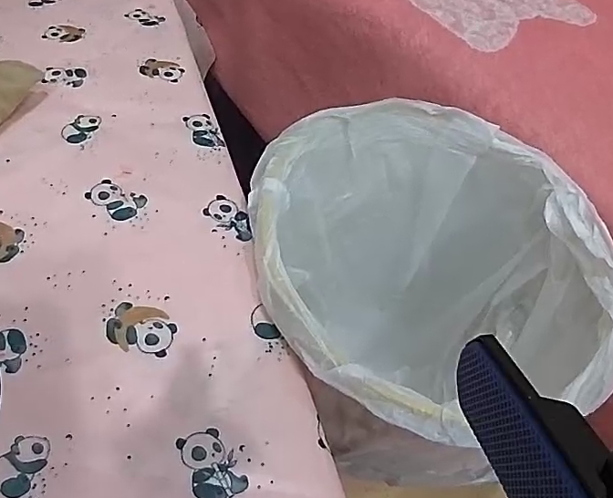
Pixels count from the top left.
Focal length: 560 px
1. Of the surface at 75,84 and the surface at 89,461, which lies nearer to the camera?
the surface at 89,461
2. Say which is nearer to the lens: the surface at 257,236 or the surface at 196,494.
the surface at 196,494
3. Taking the surface at 434,470 as the closer one, how much farther is the surface at 202,12 (inches)?
approx. 14.0 in
4. Find the depth of the surface at 605,243. Report lengths in inches.
approx. 14.0 in
